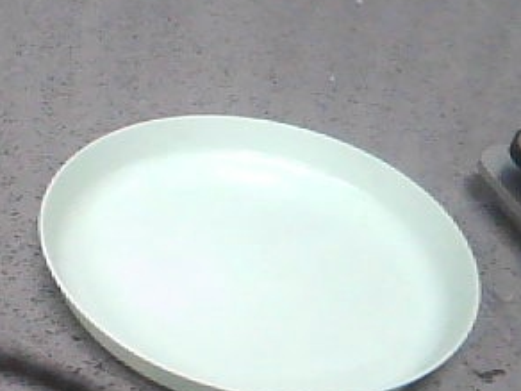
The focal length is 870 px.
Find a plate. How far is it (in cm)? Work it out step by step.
Position in the image: (261, 257)
Edge pixels: (39, 222), (476, 310)
Apparent span = √((476 − 39)² + (310 − 222)²) = 446 px
Physical span ≈ 17.8 cm
Distance = focal length × physical span ÷ apparent span = 870 × 17.8 ÷ 446 = 34.7 cm
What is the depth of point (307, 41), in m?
0.558
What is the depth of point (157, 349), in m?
0.336
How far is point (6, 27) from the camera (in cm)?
52.7
